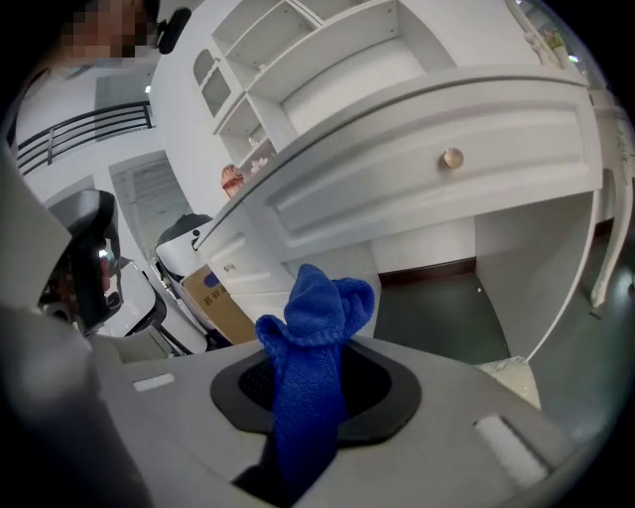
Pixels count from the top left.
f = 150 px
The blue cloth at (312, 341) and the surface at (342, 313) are 2.5cm apart.
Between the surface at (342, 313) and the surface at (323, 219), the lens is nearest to the surface at (342, 313).
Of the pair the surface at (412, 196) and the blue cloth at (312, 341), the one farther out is the surface at (412, 196).
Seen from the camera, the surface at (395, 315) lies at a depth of 71.4cm.
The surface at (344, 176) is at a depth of 16.5cm.
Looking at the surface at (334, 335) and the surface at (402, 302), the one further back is the surface at (402, 302).
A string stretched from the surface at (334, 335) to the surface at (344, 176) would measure 16.7cm.
